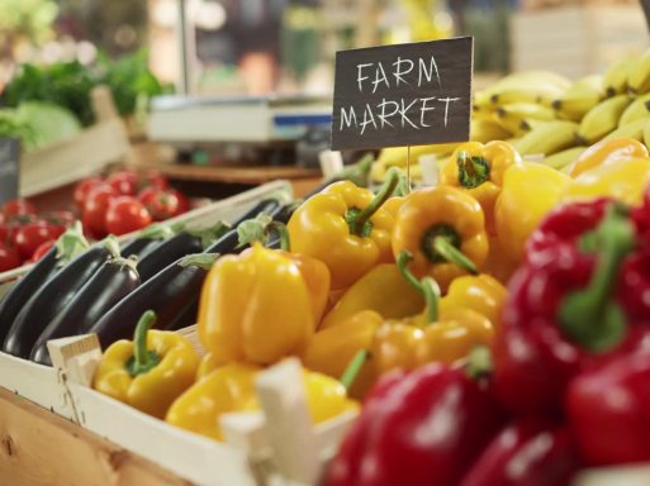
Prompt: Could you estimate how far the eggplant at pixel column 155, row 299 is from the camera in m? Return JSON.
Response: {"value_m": 1.23}

